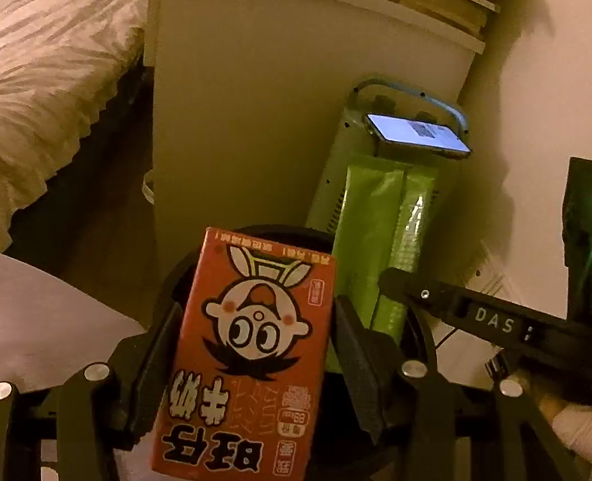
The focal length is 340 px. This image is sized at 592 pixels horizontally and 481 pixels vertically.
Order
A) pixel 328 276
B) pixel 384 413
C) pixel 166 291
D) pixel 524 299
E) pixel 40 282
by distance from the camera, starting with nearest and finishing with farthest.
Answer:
1. pixel 384 413
2. pixel 328 276
3. pixel 40 282
4. pixel 166 291
5. pixel 524 299

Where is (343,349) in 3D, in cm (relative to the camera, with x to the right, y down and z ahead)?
(1.6, 3.4, 10.5)

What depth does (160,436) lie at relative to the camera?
3.25 inches

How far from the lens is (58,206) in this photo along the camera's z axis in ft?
2.098

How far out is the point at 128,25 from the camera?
35.11 inches

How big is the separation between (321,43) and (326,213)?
0.278 metres

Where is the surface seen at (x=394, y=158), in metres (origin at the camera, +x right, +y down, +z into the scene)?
(0.138, -0.111, 0.452)

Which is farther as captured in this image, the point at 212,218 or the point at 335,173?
the point at 212,218

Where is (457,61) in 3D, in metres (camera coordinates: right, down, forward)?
(0.310, -0.321, 0.521)

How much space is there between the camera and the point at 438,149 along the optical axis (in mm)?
441

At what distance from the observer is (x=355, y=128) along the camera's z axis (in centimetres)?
46.4

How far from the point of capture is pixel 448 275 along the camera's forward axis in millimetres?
643

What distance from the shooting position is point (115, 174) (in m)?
1.071

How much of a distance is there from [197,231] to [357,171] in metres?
0.561

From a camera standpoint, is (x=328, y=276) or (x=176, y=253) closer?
(x=328, y=276)

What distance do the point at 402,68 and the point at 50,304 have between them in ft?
1.952

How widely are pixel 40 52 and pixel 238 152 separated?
745 mm

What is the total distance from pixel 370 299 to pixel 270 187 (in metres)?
0.474

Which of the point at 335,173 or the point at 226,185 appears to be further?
the point at 226,185

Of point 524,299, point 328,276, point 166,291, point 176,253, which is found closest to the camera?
point 328,276

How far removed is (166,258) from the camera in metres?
0.789

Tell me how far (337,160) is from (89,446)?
0.503 meters

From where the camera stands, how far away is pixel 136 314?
0.752 metres
